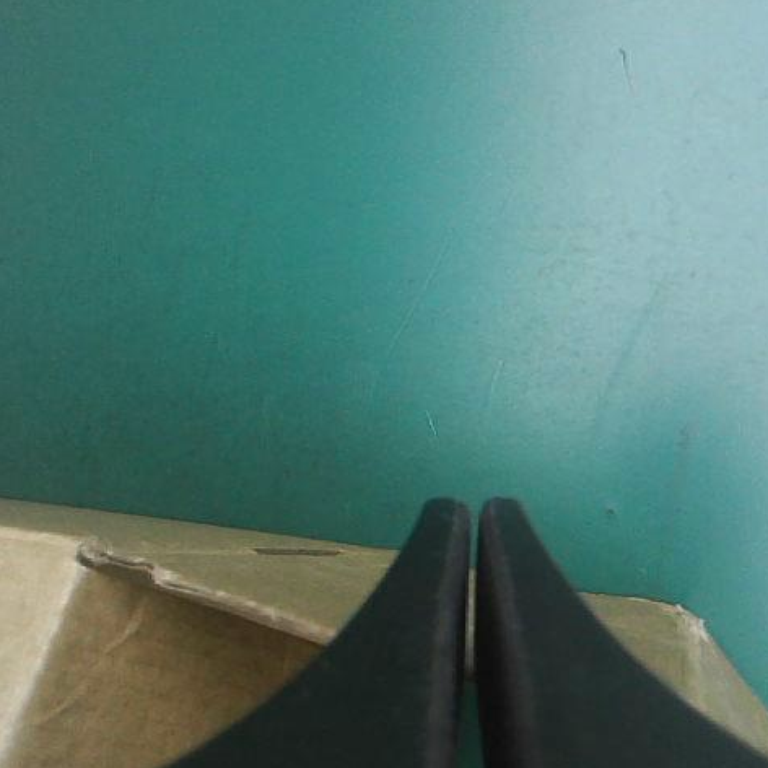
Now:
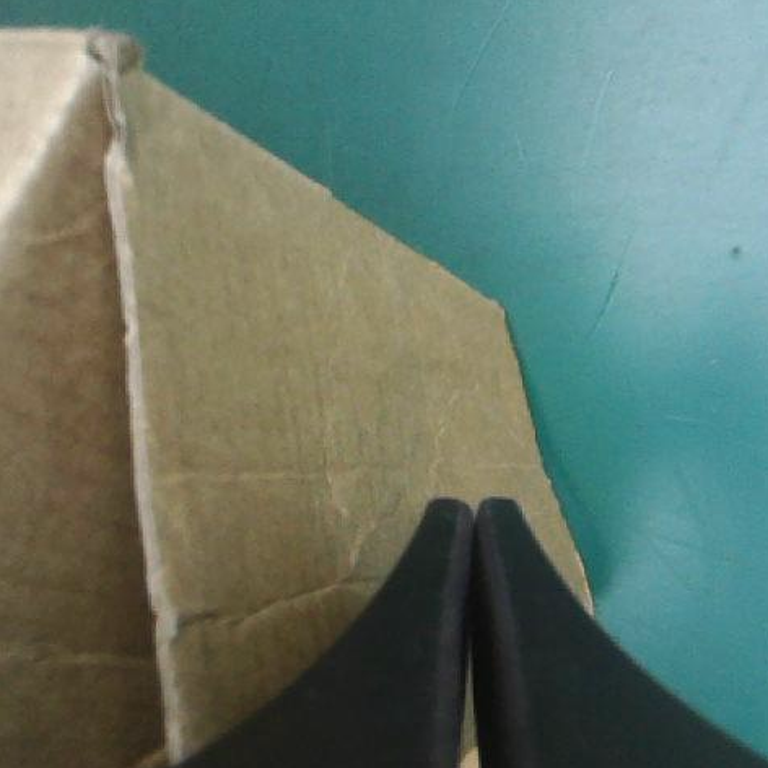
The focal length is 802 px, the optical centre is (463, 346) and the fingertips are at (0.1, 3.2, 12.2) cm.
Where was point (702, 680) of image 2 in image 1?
out of view
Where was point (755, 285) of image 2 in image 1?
[627, 541]
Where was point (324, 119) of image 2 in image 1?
[262, 392]
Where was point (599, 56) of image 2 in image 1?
[492, 346]
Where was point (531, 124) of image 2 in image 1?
[438, 402]
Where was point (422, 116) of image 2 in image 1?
[346, 392]
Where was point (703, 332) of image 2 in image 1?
[589, 581]
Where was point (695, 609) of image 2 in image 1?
out of view
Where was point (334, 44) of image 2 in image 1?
[270, 328]
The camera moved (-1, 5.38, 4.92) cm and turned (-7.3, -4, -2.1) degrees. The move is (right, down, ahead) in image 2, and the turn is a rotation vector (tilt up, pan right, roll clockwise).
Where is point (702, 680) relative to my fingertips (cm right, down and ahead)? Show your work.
In image 1: out of view, so can't triangulate
Estimated depth ≈ 25.0 cm
Right of the camera ≈ 7.3 cm
Down from the camera ≈ 10.3 cm
From the fingertips = (right, down, depth) − fingertips = (7.3, 10.3, 25.0) − (0.1, 3.2, 12.2) = (7.2, 7.1, 12.8) cm
Would closing now pinch that exact spot? no
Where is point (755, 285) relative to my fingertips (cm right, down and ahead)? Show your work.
In image 1: (627, 541)
Lens distortion: small
With the camera's turn undone = (627, 541) rotated by (7.3, 4, 2.1) degrees = (676, 445)
Parallax in y = 445 − 285 = 160 px
Pixels from centre = 445 − 346 = 99 px
Depth = (focal length × move down − pixels from centre × move ahead) / parallax = (802 × 5.38 − 99 × 4.92) / 160 = (4314.76 − 487.08) / 160 = 3827.68 / 160 = 23.9 cm
Right of the camera = (x − centre x) × depth / focal length = (755 − 463) × 23.9 / 802 = 8.7 cm
Down from the camera = (y − centre y) × depth / focal length = (285 − 346) × 23.9 / 802 = -1.8 cm
From the fingertips = (right, down, depth) − fingertips = (8.7, -1.8, 23.9) − (0.1, 3.2, 12.2) = (8.6, -5.0, 11.7) cm
Would closing now pinch that exact spot? no
